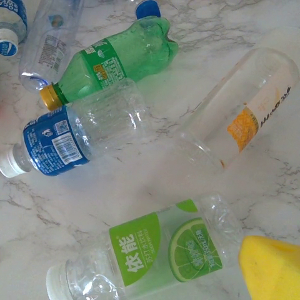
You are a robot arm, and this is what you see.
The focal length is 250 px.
relative position of the green bottle at (110, 62) wrt fingertips in gripper coords
Answer in a sentence.
The move that takes the tool tip to the green bottle at (110, 62), in its own frame, is 9 millimeters left, 50 millimeters up and 199 millimeters forward.
how far the lime-label bottle at (167, 249) from gripper fingers
Answer in a sentence.
Measured from the fingertips, the lime-label bottle at (167, 249) is 101 millimeters away.
Side of the blue-label bottle at (77, 133) with respect to the end effector: left or right? Answer in a sentence.
Relative to my fingers, the blue-label bottle at (77, 133) is on my left.
Report the distance the blue-label bottle at (77, 133) lies ahead of the fingertips along the gripper's heading. Answer in a sentence.
For the fingertips to be even with the blue-label bottle at (77, 133), the arm must advance 145 millimeters.
